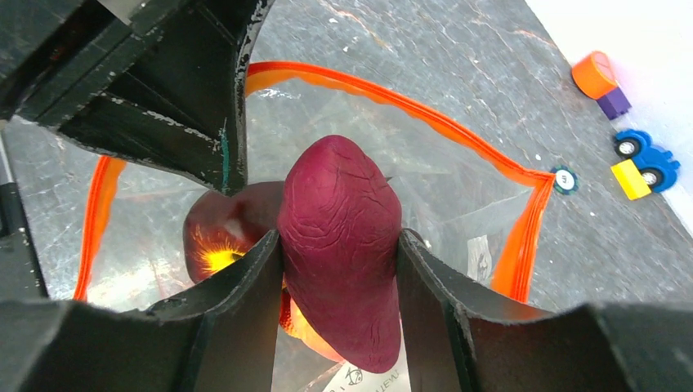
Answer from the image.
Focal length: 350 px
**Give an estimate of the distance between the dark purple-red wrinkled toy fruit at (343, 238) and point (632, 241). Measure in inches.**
Somewhere around 19.3 inches.

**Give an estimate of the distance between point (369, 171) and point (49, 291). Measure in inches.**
Somewhere around 13.2 inches.

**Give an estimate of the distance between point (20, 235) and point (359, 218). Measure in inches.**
Somewhere around 14.0 inches.

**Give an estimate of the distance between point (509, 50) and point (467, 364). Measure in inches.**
Somewhere around 21.9 inches.

